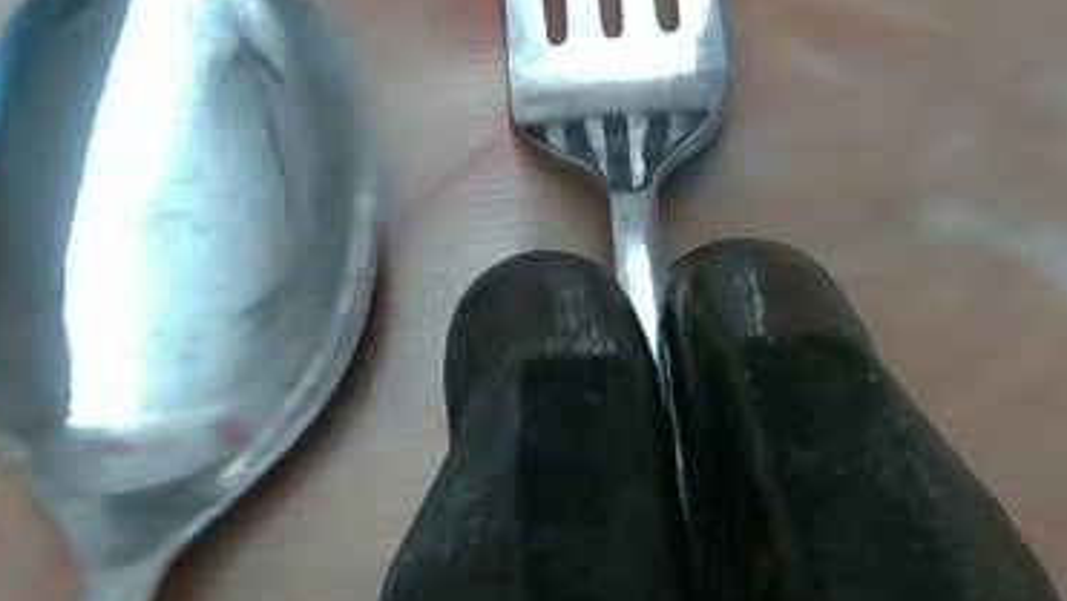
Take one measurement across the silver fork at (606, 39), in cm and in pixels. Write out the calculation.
True size: about 2.4 cm
Opposite edges: (506, 45), (722, 34)
Size in the image = sqrt((722 - 506)^2 + (45 - 34)^2) = 216 px
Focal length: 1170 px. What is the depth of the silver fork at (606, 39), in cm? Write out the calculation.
Distance from the camera = focal length * true size / size in the image = 1170 * 2.4 / 216 = 13.0 cm
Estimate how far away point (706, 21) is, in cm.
13.2
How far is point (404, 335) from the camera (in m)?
0.111
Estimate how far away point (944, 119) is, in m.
0.123
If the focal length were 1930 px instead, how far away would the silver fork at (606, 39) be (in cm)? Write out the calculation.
Distance from the camera = focal length * true size / size in the image = 1930 * 2.4 / 216 = 21.4 cm
